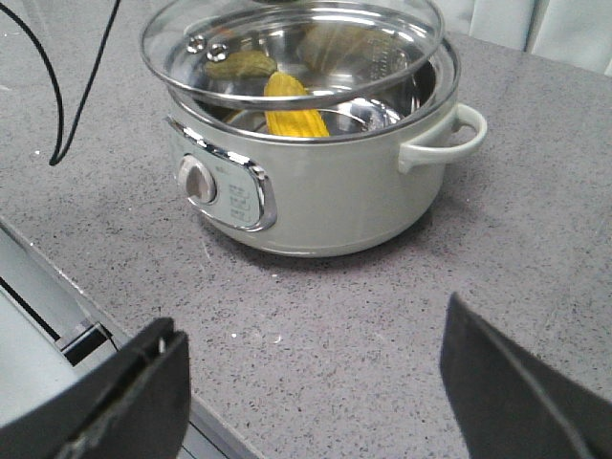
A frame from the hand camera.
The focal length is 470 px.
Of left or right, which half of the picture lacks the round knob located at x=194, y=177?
right
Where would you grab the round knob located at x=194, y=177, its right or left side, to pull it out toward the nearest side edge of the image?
left
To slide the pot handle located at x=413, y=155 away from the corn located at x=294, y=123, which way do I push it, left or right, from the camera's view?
right
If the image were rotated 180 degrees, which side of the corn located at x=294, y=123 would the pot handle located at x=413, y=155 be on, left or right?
left
